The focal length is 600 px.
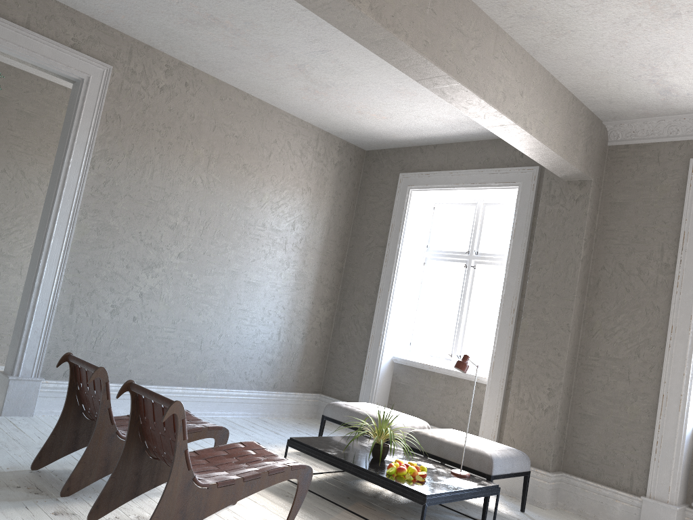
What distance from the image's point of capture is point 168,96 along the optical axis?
18.1ft

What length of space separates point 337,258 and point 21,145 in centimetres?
379

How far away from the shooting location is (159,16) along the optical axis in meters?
4.75

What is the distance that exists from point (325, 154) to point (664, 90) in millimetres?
3702

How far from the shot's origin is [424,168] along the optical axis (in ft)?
22.1

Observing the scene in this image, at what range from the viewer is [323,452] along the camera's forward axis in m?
4.17

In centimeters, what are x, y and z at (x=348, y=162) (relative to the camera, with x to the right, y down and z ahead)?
(-29, -117, 723)

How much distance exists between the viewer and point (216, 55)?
533 centimetres

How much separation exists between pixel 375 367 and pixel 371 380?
0.15 metres

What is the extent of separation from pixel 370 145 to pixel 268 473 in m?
4.75

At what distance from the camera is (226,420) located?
6.01 meters

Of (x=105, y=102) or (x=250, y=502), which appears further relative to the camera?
(x=105, y=102)

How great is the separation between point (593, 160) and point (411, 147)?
2346 millimetres

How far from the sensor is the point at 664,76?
4232mm

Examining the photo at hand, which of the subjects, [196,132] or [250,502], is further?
[196,132]

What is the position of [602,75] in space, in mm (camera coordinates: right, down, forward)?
(1686, -1350, 4388)

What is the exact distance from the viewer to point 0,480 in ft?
11.0

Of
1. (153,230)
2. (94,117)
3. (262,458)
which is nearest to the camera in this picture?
(262,458)

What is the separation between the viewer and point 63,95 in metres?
7.06

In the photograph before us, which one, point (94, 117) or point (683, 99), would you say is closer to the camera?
point (683, 99)

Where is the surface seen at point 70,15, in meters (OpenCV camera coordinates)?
(-2.46, -1.99, 4.89)

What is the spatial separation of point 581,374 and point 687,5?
9.68 feet

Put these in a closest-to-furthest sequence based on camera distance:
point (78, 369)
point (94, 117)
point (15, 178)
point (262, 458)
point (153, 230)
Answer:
point (262, 458) < point (78, 369) < point (94, 117) < point (153, 230) < point (15, 178)
